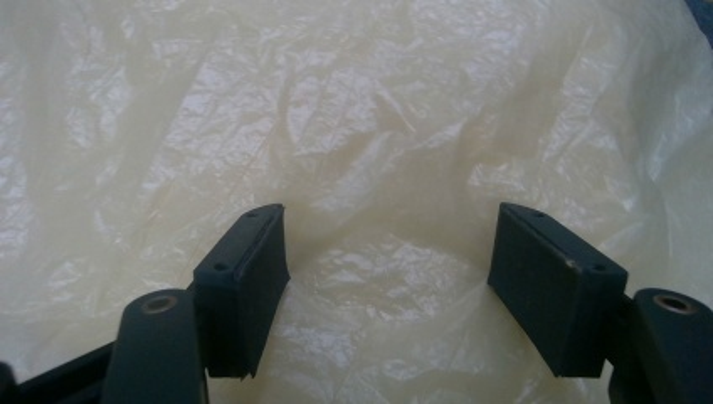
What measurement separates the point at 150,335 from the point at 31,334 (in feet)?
0.23

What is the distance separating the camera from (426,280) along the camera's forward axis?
11.1 centimetres

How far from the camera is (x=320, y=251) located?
117mm

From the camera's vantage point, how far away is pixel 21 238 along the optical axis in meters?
0.12

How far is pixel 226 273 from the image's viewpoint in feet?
0.23

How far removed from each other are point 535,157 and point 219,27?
0.13 meters

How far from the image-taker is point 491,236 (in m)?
0.12

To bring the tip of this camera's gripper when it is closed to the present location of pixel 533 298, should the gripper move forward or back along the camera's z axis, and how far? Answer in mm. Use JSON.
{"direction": "back", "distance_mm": 28}

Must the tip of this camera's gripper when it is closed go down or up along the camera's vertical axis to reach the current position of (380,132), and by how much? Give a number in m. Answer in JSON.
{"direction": "up", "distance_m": 0.031}

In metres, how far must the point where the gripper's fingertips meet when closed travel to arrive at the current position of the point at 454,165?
0.03

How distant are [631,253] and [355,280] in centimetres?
8.4

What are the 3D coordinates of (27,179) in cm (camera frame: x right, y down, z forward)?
(-12.4, -0.9, 13.8)

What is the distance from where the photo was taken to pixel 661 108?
14.5cm

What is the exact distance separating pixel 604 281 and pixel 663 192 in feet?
0.28

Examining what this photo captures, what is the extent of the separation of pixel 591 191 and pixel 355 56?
0.10 m

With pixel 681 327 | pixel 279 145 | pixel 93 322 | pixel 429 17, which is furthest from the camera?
pixel 429 17

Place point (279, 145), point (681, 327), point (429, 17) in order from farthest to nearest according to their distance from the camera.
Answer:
point (429, 17) → point (279, 145) → point (681, 327)

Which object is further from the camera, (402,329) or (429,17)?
(429,17)

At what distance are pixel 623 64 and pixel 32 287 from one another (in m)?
0.22

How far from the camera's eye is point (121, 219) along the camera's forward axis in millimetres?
116

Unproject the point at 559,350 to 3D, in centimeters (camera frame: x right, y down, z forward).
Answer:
(4.2, 3.1, 7.6)

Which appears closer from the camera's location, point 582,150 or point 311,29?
point 582,150

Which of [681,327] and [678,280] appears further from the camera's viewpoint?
[678,280]

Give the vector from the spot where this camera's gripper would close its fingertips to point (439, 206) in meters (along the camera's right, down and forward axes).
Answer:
(0.018, -0.005, 0.004)

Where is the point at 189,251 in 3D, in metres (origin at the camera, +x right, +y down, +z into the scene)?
(-0.051, 0.015, 0.111)

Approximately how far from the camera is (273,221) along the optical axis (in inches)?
3.64

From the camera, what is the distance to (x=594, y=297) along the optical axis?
0.07 m
